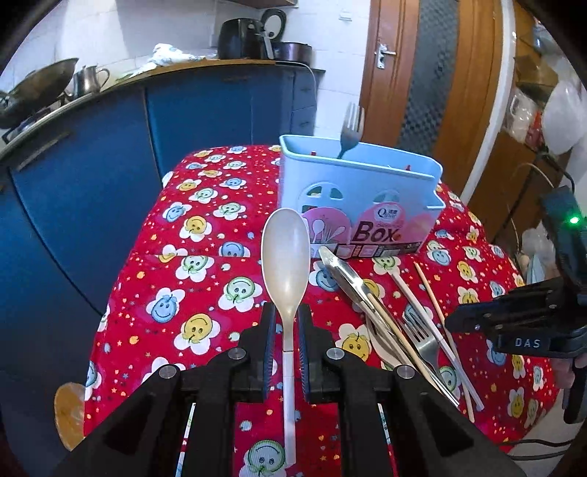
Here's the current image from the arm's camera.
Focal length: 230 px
range the point at (x=330, y=118) to the metal fork at (x=350, y=128) - 142.6 cm
depth reading for the knife at (x=341, y=271) - 20.7 cm
farther-by the wooden door at (x=440, y=92) vs the beige spoon at (x=285, y=257) - 74.3 cm
depth at the point at (x=130, y=321) - 16.6 cm
distance from camera to the metal fork at (x=350, y=128) - 20.1 cm
